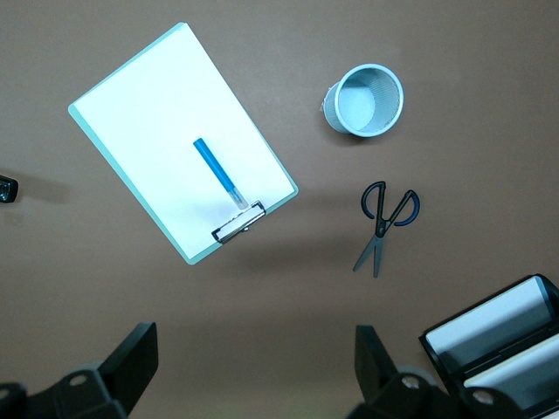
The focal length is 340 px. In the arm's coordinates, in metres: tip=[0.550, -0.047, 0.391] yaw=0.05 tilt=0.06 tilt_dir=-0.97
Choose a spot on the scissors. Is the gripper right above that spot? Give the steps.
Scissors: at (383, 224)
Going straight down, the gripper lands at: (265, 208)
Offset right in the picture ~ 0.196 m
Offset up in the picture ~ -0.032 m
Picture right, in the arm's axes = (cos(yaw), sin(yaw)) = (cos(0.05), sin(0.05)) = (0.999, 0.050)
Picture up, in the arm's axes = (-sin(yaw), cos(yaw)) = (-0.050, 0.999)
Move = offset right * picture right + offset up * picture up = 0.196 * (0.999, 0.050) + (-0.032) * (-0.050, 0.999) = (0.197, -0.022) m
New position = tip + move = (0.550, -0.047) + (0.197, -0.022) = (0.747, -0.069) m
Distance to move = sqrt(0.197**2 + (-0.022)**2) = 0.198 m
Lined up (within 0.02 m)? 0.198 >= 0.02, so no
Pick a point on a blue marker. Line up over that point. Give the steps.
Blue marker: at (201, 146)
Going straight down, the gripper lands at: (265, 208)
Offset right in the picture ~ -0.094 m
Offset up in the picture ~ 0.101 m
Picture right, in the arm's axes = (cos(yaw), sin(yaw)) = (cos(0.05), sin(0.05)) = (0.999, 0.050)
Picture up, in the arm's axes = (-sin(yaw), cos(yaw)) = (-0.050, 0.999)
Move = offset right * picture right + offset up * picture up = -0.094 * (0.999, 0.050) + 0.101 * (-0.050, 0.999) = (-0.099, 0.096) m
New position = tip + move = (0.550, -0.047) + (-0.099, 0.096) = (0.451, 0.049) m
Distance to move = sqrt((-0.099)**2 + 0.096**2) = 0.138 m
Already lined up (within 0.02 m)? 0.138 >= 0.02, so no
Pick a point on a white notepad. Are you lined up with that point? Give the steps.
White notepad: at (168, 98)
Going straight down, the gripper lands at: (265, 208)
Offset right in the picture ~ -0.144 m
Offset up in the picture ~ 0.173 m
Picture right, in the arm's axes = (cos(yaw), sin(yaw)) = (cos(0.05), sin(0.05)) = (0.999, 0.050)
Picture up, in the arm's axes = (-sin(yaw), cos(yaw)) = (-0.050, 0.999)
Move = offset right * picture right + offset up * picture up = -0.144 * (0.999, 0.050) + 0.173 * (-0.050, 0.999) = (-0.153, 0.166) m
New position = tip + move = (0.550, -0.047) + (-0.153, 0.166) = (0.397, 0.119) m
Distance to move = sqrt((-0.153)**2 + 0.166**2) = 0.226 m
Lined up (within 0.02 m)? 0.226 >= 0.02, so no
